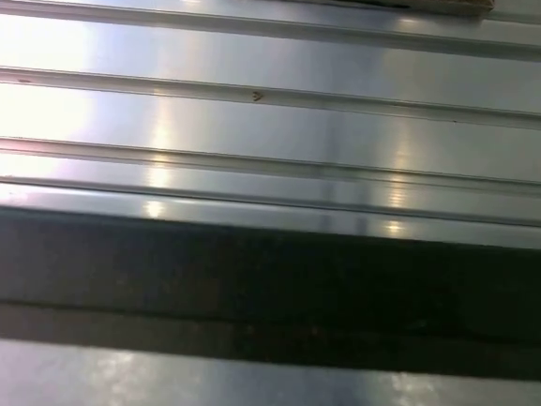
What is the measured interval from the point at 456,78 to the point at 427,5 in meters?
0.045

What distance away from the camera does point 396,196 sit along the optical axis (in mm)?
215

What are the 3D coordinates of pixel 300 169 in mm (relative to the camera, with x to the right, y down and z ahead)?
(17, -19, 216)

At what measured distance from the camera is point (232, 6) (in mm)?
214

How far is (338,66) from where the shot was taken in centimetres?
21.8

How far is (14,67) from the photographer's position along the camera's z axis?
207mm

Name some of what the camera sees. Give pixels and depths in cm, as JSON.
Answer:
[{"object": "ribbed table", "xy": [244, 71], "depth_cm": 21.4}]

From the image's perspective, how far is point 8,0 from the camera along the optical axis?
210 millimetres

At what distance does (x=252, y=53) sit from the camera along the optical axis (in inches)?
8.47

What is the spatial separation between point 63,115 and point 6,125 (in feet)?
0.107

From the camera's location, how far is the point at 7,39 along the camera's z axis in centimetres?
20.9

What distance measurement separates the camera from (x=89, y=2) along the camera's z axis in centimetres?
21.1

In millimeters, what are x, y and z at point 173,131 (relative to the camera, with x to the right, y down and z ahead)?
(-56, -41, 213)

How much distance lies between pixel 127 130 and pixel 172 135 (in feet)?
0.085
